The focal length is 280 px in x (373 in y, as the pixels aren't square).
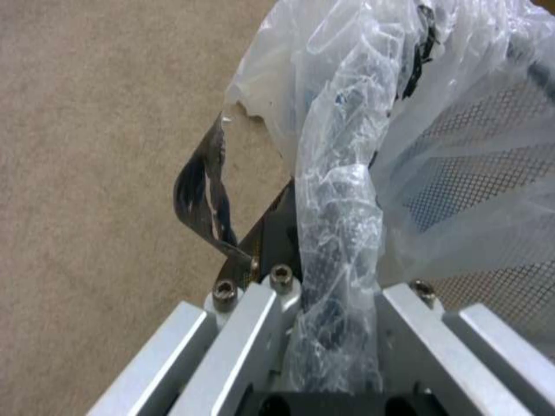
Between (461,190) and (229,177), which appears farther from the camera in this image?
(229,177)

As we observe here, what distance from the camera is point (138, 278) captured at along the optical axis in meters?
0.417

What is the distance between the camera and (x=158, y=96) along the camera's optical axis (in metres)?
0.555

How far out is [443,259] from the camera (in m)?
0.201

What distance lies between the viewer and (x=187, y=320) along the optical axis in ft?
0.271

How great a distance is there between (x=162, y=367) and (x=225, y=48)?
2.179 feet

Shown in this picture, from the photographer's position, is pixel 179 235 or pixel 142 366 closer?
pixel 142 366

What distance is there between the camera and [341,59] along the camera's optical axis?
108mm

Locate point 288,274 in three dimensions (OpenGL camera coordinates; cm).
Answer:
(0.4, -1.7, -10.1)

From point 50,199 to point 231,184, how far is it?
27.9cm

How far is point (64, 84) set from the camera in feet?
1.682

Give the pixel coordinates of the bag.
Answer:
(341, 190)

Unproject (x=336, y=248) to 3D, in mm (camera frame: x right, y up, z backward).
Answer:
(20, -10, -97)

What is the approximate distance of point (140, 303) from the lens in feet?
1.328

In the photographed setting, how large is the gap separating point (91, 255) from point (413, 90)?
0.452 meters

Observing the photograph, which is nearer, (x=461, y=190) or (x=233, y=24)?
(x=461, y=190)

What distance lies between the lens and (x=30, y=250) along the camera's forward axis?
1.291 feet

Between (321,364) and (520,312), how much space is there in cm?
18.3
